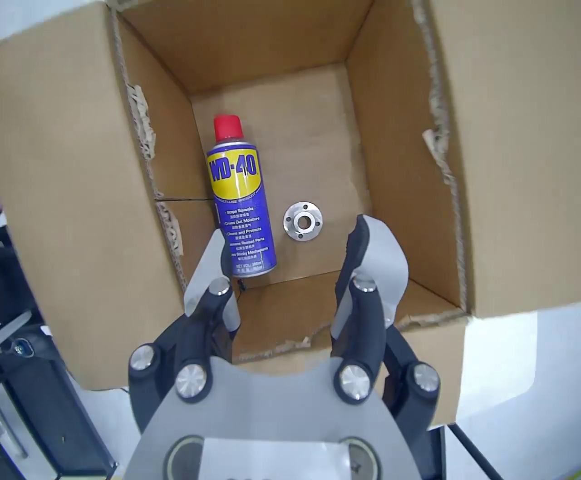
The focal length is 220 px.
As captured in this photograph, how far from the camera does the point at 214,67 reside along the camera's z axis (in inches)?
9.51

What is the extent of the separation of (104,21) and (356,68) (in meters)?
0.26

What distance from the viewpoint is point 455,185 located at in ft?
0.53

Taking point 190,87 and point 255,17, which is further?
point 190,87

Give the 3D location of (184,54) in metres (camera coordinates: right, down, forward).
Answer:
(-0.099, -0.183, 0.210)

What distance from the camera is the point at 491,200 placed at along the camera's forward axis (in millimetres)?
154

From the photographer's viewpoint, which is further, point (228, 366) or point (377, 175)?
point (377, 175)

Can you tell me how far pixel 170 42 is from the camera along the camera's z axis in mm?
190

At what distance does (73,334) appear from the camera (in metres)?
0.17

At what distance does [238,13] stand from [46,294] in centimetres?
28.4

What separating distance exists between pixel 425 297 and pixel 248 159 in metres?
0.24

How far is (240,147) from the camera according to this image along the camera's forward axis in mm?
243

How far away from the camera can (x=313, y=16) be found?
194mm

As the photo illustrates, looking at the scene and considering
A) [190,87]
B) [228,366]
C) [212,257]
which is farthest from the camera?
[190,87]

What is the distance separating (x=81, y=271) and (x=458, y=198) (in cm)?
29.9

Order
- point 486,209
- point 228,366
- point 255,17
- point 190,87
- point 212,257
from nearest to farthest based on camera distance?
point 228,366 < point 212,257 < point 486,209 < point 255,17 < point 190,87

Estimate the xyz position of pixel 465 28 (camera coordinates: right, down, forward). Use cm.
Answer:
(13.2, -14.7, 13.4)

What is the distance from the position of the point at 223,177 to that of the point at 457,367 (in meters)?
0.30

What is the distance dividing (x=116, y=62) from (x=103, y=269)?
0.15m

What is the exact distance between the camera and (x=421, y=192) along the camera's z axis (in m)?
0.20

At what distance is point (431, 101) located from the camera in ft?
0.52

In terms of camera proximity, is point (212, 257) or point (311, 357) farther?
point (311, 357)

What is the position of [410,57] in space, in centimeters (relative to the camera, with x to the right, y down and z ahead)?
(10.6, -14.6, 16.6)
